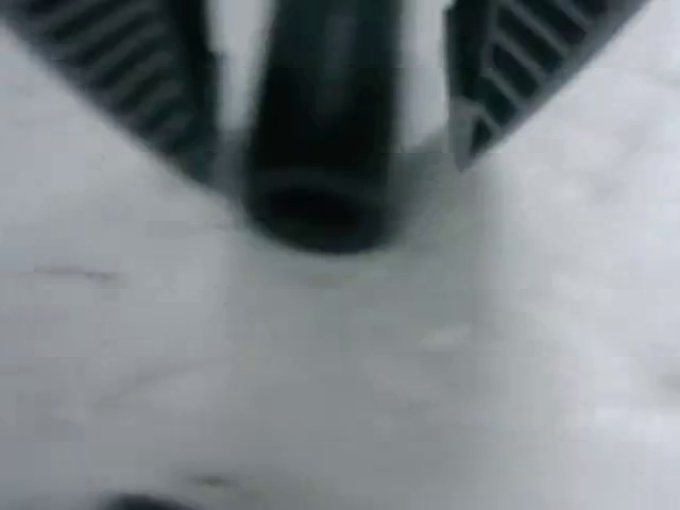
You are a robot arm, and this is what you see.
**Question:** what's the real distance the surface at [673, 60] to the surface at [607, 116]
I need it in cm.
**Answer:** 1.5 cm

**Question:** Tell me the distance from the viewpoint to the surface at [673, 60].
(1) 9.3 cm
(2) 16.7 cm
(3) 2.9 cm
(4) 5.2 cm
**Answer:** (1)

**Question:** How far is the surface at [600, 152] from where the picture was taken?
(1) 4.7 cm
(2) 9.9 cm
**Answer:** (2)

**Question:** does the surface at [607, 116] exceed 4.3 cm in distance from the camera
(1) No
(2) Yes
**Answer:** (2)

